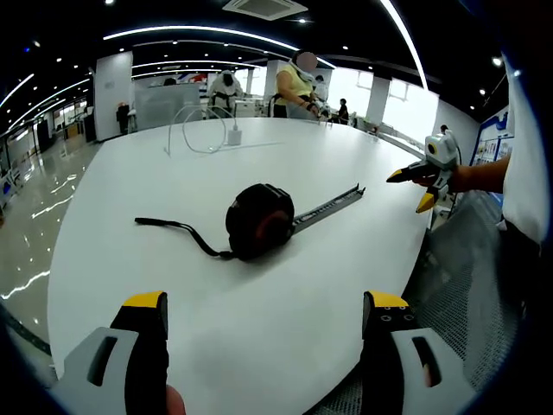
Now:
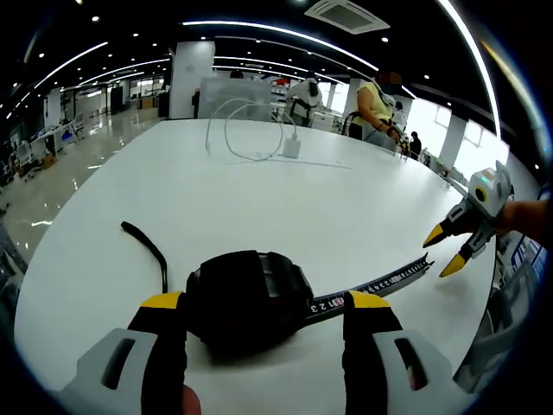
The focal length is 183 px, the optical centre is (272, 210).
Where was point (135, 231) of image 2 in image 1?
[151, 221]
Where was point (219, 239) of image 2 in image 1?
[216, 206]
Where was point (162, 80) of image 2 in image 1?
[83, 103]
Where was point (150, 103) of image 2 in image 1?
[75, 130]
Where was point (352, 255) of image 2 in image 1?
[305, 195]
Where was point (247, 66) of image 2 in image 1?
[164, 69]
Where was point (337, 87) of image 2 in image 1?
[254, 72]
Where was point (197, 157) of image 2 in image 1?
[162, 161]
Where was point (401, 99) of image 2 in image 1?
[321, 72]
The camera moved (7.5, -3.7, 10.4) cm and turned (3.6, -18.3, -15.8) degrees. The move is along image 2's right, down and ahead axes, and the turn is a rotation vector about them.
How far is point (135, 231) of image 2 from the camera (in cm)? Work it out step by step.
In image 1: (151, 221)
Lens distortion: too large to triangulate
Depth by eye ≈ 19.5 cm
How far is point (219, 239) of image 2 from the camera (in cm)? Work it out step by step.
In image 1: (216, 206)
Lens distortion: small
With the camera's turn undone = (216, 206) rotated by (-3.6, 18.3, 15.8) degrees = (277, 211)
Disparity in x = 277 − 219 = 58 px
Pixels from centre = 277 − 272 = 5 px
Depth = (focal length × move right − pixels from centre × move ahead) ÷ disparity = (183 × 7.5 − 5 × 10.4) ÷ 58 = (1372.5 − 52) ÷ 58 = 1320.5 ÷ 58 = 22.8 cm
